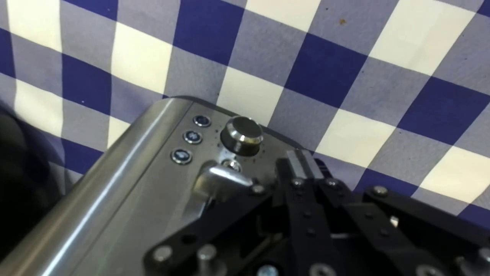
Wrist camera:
1. From this photo, how wide is the round knob @ <242, 138>?
Roughly 2.3 centimeters
2. Estimate depth: the button @ <181, 155>.
Roughly 15.4 centimeters
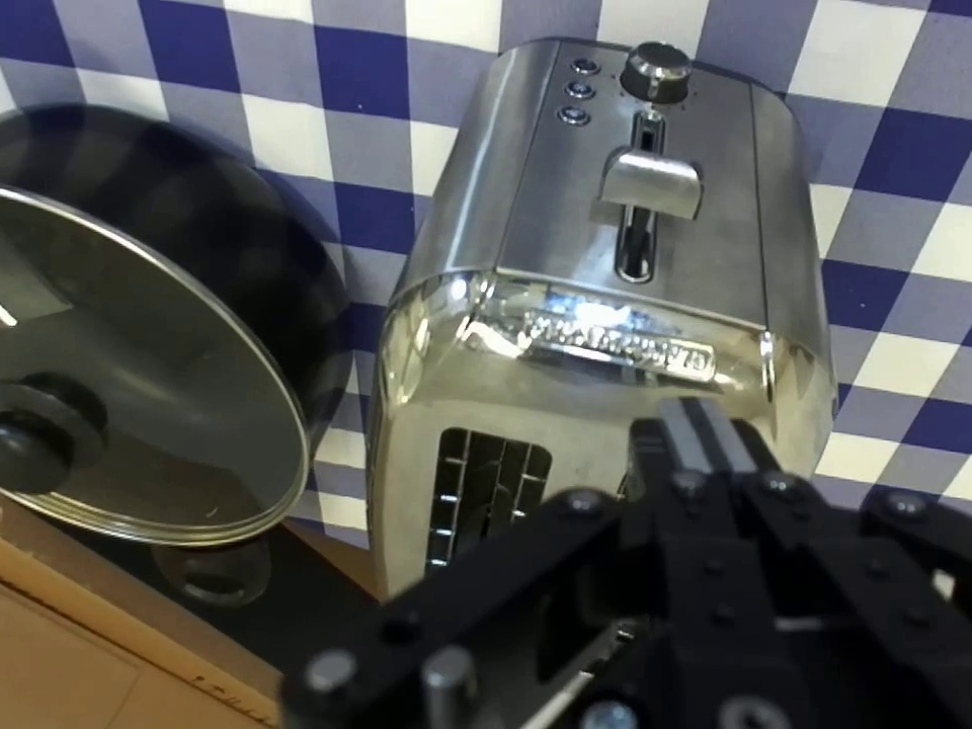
3. Estimate depth: the button @ <573, 114>.
Roughly 27.2 centimeters
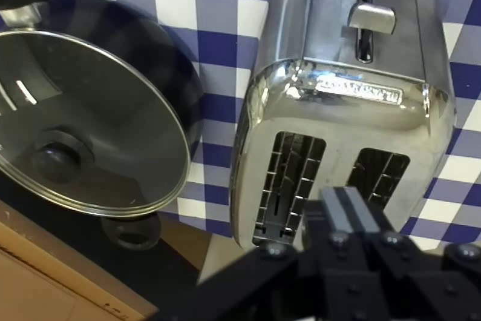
4. Estimate depth: the round knob @ <54, 159>.
Roughly 43.2 centimeters
